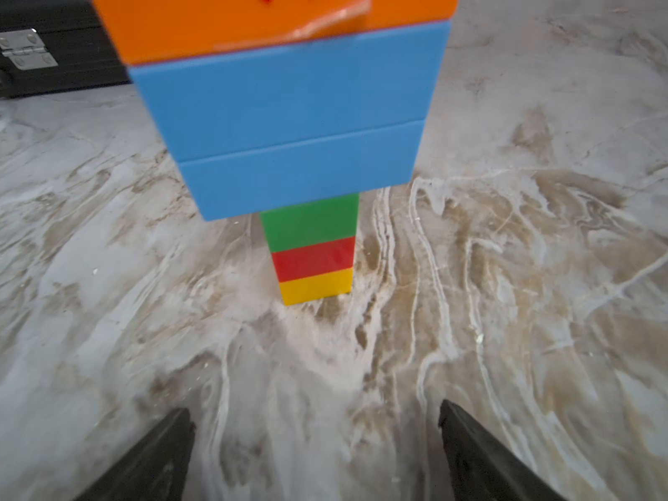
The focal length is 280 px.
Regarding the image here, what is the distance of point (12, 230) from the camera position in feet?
0.507

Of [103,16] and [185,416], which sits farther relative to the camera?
[185,416]

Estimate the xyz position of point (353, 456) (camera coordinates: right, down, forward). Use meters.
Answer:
(0.007, 0.068, 0.097)

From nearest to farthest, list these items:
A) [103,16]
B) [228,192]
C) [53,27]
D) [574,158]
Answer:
1. [103,16]
2. [228,192]
3. [574,158]
4. [53,27]

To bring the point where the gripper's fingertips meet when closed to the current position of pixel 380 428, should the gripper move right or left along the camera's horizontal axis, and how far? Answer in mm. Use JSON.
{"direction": "right", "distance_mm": 23}

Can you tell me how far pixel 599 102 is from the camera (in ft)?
0.731

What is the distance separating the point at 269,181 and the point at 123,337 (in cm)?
10.6

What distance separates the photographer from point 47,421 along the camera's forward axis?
10.0 cm

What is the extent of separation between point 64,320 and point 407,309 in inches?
6.30

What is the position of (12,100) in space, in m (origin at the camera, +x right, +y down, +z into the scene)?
(-0.290, -0.127, 0.239)

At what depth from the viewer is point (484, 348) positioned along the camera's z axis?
0.119 metres

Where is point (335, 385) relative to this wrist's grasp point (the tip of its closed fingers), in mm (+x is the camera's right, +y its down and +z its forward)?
(6, -3, 17)

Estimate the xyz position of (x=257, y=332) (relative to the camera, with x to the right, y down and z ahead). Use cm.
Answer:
(-3.4, 3.4, 12.2)

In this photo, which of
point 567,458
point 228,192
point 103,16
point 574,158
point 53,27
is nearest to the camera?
point 103,16

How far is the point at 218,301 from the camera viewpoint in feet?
0.426

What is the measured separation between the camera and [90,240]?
0.493ft

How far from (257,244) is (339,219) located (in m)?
0.070

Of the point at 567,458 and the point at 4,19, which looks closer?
the point at 567,458

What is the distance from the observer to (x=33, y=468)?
9.2cm

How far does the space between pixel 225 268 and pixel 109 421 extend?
73 mm

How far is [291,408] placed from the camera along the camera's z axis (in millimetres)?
105

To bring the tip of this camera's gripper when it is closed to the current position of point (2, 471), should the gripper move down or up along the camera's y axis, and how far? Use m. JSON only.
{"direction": "down", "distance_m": 0.021}

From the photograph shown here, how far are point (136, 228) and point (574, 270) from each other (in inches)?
9.00

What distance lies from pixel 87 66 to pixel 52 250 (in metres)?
0.181

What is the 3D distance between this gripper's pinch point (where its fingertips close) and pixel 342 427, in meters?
0.015

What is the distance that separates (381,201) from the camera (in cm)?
16.7

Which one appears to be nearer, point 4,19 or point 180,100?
point 180,100
